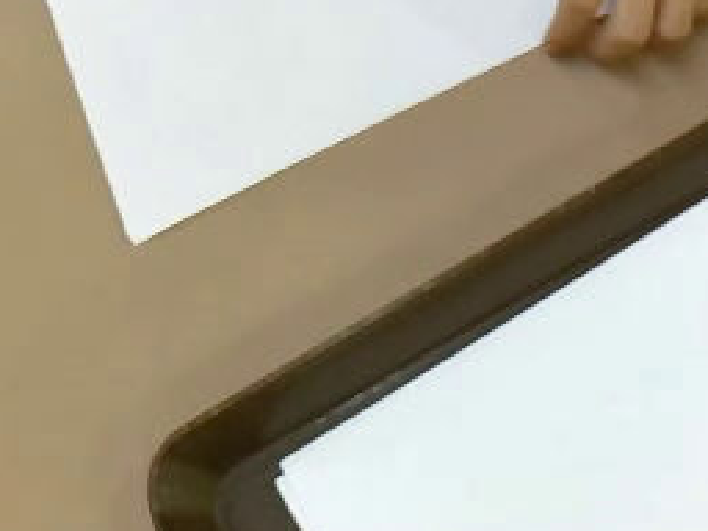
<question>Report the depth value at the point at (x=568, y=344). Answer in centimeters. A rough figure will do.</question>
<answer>42 cm</answer>
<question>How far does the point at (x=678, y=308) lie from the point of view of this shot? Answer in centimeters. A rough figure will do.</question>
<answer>42 cm</answer>
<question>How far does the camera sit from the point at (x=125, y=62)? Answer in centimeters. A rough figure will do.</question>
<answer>55 cm</answer>
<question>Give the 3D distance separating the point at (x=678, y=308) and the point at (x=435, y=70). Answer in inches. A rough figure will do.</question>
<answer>7 in</answer>
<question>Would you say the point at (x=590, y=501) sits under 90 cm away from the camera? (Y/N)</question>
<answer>Y</answer>
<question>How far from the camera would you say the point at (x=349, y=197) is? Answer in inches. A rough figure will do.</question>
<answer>19 in</answer>
